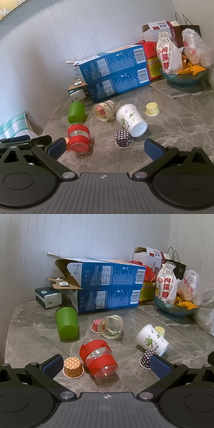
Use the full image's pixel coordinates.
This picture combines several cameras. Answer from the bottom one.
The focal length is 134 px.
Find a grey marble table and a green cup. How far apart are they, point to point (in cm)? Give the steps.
Grey marble table: pixel (34, 334), depth: about 39.4 cm
Green cup: pixel (67, 323), depth: about 36.5 cm
Difference in the image plane: about 13.1 cm
Depth difference = 39.4 - 36.5 = 2.9 cm
Total distance = sqrt(difference in the image plane^2 + depth difference^2) = sqrt(13.1^2 + 2.9^2) = 13.4 cm
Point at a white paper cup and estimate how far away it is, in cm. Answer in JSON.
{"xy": [151, 340], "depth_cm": 33.9}
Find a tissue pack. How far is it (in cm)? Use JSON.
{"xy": [48, 299], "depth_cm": 53.7}
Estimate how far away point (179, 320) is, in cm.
57.3
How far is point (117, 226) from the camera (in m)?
0.659
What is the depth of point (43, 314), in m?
0.511
